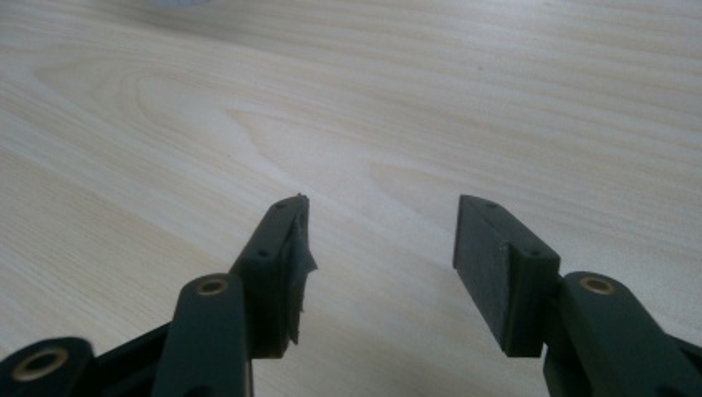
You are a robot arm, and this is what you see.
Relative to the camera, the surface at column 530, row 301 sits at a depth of 0.071 m.
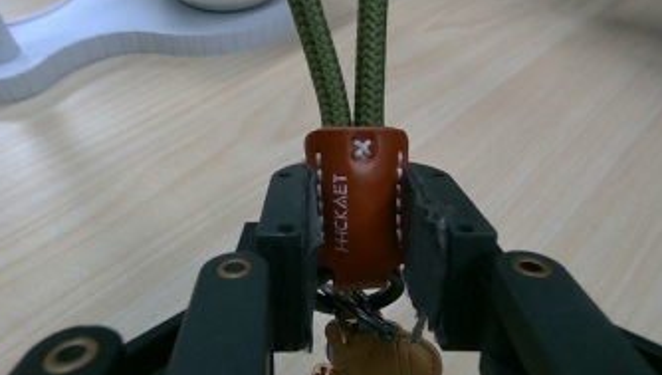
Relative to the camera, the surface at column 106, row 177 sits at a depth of 0.207 m.
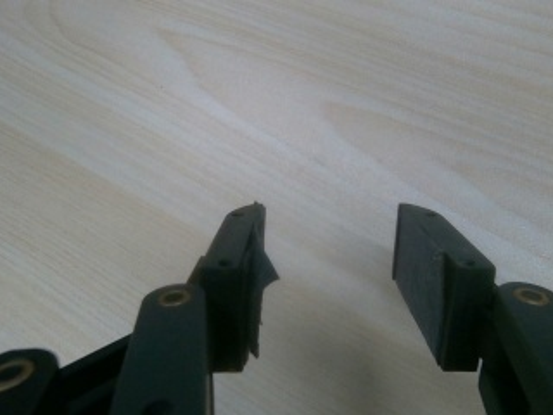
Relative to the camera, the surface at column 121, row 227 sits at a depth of 0.157 m.
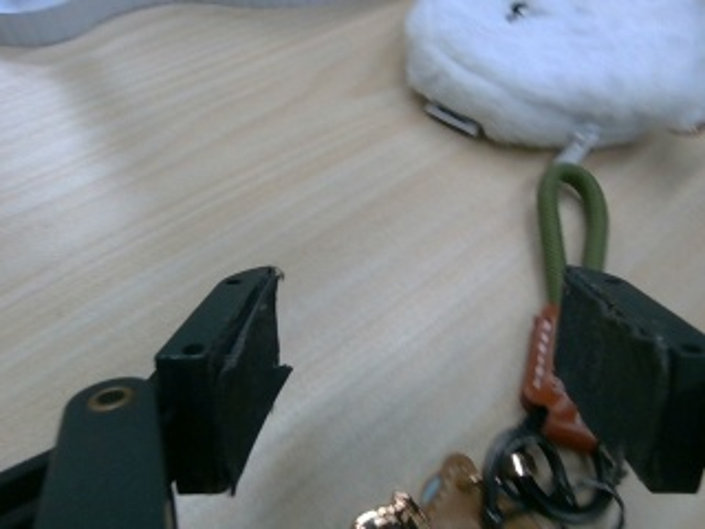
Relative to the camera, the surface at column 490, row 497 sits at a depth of 0.112 m.
